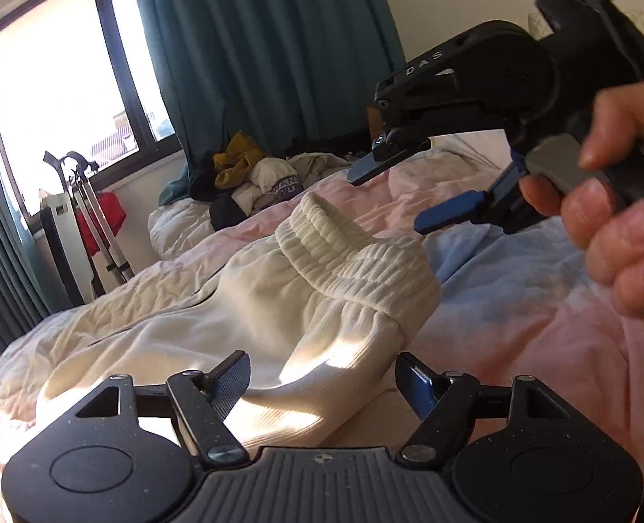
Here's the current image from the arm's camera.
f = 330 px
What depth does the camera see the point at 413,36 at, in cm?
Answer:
The depth is 160.8 cm.
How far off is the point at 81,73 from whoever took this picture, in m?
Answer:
It's about 1.240 m away.
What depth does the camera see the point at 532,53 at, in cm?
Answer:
10.4 cm.
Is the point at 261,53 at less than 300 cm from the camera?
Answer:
Yes
